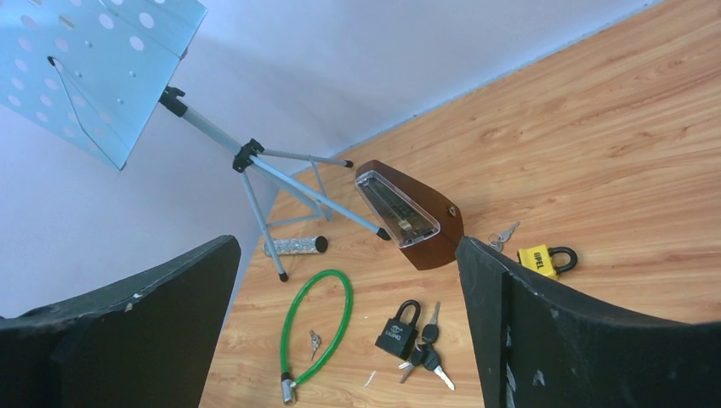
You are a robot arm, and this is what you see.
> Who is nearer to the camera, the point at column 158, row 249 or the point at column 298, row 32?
point at column 298, row 32
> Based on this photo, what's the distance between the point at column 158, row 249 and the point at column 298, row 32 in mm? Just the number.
652
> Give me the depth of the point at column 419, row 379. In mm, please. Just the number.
506
